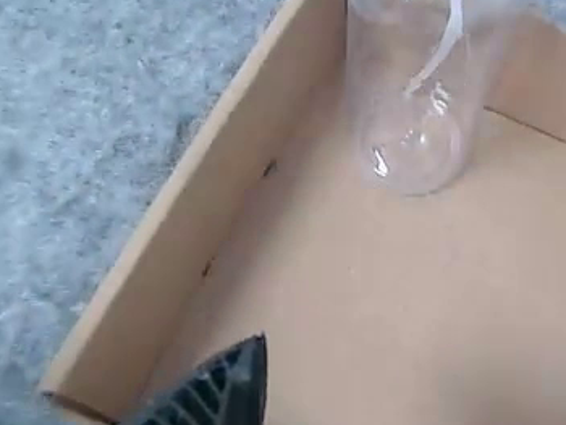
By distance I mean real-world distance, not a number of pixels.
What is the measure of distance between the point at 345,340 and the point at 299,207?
0.053 m

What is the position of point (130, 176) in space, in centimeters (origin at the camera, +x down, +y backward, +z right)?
(-1.3, -28.3, -5.7)

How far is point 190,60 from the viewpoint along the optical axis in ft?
1.004

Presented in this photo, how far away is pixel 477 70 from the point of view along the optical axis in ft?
0.717

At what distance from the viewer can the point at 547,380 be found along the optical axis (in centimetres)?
23.8

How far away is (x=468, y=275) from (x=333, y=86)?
0.308ft

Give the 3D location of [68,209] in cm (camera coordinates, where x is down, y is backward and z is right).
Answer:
(-0.1, -27.6, -7.8)

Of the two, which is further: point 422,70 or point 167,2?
point 167,2

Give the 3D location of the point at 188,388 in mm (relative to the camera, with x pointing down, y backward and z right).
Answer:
(27, -113, -15)

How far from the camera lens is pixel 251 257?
0.869 feet

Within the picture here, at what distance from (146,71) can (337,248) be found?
110 millimetres

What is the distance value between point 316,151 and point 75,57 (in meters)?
0.108

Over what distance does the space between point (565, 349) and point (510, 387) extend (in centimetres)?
2.4

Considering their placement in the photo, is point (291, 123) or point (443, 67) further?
point (291, 123)

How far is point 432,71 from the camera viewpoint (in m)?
0.217

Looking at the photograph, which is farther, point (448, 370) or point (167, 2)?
point (167, 2)

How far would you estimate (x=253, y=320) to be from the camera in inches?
10.05

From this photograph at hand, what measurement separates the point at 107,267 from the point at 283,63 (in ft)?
0.315

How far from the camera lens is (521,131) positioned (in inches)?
10.90

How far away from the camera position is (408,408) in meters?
0.240

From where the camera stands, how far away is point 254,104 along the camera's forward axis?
243 millimetres
